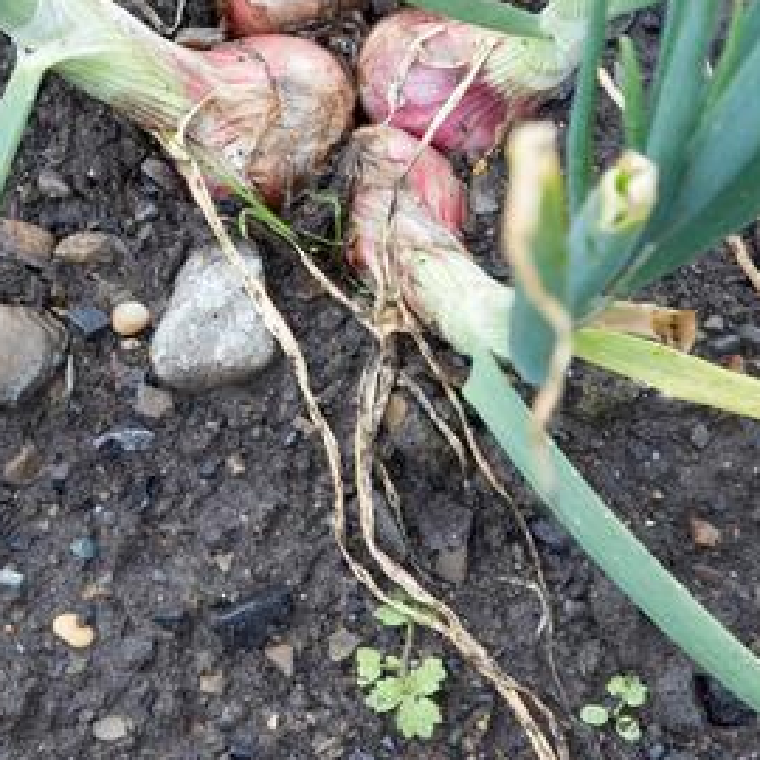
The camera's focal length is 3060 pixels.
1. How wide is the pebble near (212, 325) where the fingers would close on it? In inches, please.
0.8 in
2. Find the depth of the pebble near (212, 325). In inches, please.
20.8 in
